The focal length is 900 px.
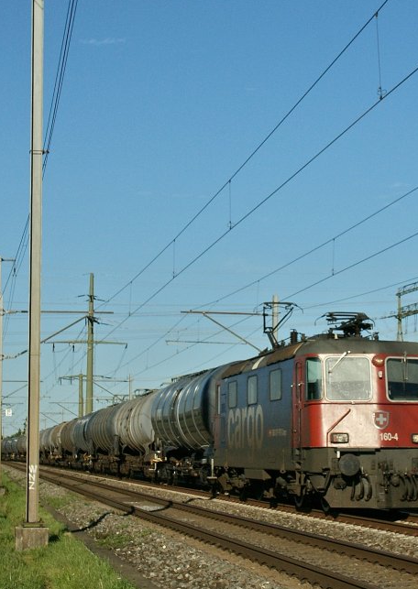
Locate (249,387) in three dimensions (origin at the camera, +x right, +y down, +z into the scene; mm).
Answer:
(963, 2211, 21141)

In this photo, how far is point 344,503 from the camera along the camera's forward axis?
16618 millimetres

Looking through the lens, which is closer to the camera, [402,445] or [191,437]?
[402,445]

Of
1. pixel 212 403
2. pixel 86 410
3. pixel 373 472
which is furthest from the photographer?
pixel 86 410

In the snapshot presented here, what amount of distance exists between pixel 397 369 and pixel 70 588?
8896mm

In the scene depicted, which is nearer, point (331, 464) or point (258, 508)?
point (331, 464)

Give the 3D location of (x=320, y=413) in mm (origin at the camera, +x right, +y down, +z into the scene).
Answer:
(2094, 2245, 16795)

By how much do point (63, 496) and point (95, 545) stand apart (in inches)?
515

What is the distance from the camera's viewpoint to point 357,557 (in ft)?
41.3

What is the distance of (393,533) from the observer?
1535 centimetres

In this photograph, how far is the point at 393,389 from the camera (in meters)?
17.4

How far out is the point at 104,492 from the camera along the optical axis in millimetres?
31179

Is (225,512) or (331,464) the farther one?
(225,512)

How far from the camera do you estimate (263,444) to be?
781 inches

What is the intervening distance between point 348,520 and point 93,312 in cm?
2763

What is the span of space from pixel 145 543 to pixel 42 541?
1897 mm

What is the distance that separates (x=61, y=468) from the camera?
62814mm

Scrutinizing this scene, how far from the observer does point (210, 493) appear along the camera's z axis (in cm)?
2774

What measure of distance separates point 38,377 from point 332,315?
6.66 metres

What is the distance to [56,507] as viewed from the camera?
2495 centimetres

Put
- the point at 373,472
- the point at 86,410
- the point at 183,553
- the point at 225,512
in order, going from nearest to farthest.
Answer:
the point at 183,553 → the point at 373,472 → the point at 225,512 → the point at 86,410

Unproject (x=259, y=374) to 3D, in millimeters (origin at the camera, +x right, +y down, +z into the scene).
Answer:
(1162, 1826, 20461)

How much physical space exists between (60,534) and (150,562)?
3.78m
